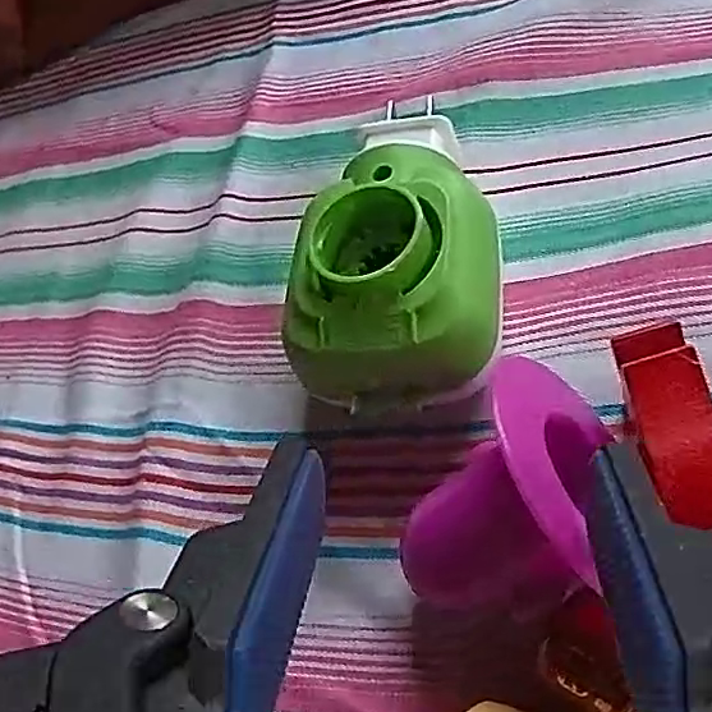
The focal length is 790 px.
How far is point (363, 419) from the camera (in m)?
0.191
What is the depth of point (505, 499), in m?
0.129
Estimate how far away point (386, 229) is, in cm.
18.4
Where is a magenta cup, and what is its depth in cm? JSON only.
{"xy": [504, 499], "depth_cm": 13.0}
